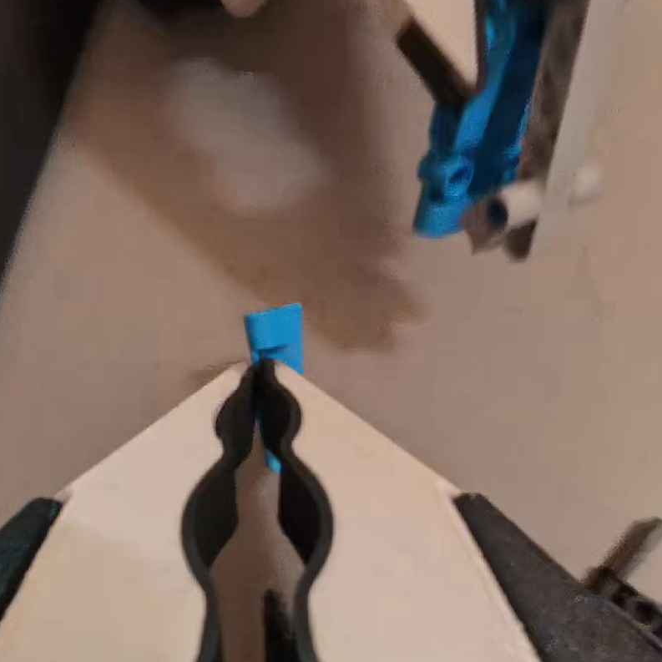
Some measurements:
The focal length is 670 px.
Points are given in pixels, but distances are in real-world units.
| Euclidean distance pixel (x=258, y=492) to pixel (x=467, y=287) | 8.0 cm |
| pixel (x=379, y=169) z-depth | 21.0 cm |
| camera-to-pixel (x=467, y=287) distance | 19.3 cm |
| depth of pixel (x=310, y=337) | 19.0 cm |
